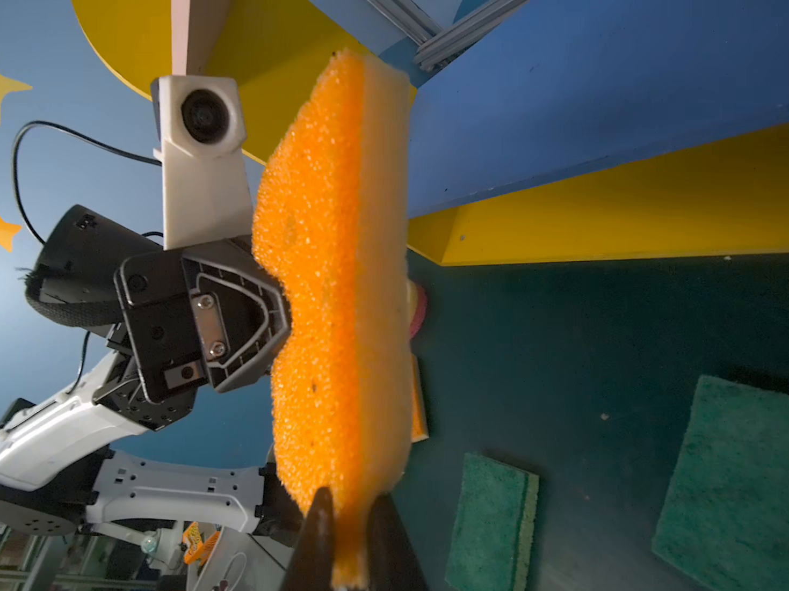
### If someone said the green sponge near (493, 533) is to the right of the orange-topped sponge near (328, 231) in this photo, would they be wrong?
no

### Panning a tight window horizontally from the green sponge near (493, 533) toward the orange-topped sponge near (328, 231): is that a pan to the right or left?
left

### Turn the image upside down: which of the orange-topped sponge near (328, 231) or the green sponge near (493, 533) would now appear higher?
the green sponge

